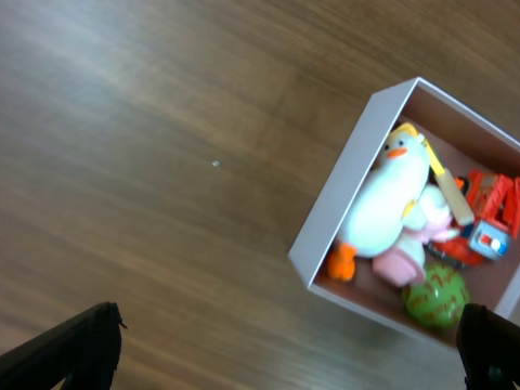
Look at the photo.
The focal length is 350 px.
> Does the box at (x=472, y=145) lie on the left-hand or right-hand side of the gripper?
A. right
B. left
A.
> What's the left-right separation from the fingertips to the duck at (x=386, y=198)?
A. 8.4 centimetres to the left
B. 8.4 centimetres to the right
B.
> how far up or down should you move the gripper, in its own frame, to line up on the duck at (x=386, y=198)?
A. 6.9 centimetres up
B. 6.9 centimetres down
B.
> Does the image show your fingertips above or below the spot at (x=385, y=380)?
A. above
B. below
A.
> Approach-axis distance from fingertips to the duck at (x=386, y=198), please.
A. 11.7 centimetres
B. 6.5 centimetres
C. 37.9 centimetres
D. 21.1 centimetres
D.
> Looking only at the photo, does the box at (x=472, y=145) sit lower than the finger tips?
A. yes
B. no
B.
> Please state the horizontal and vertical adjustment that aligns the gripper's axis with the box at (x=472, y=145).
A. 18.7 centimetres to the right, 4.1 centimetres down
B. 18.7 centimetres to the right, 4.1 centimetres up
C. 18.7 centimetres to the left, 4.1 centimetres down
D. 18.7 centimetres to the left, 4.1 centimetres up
A.
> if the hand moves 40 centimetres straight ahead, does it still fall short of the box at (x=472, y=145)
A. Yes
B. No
B.
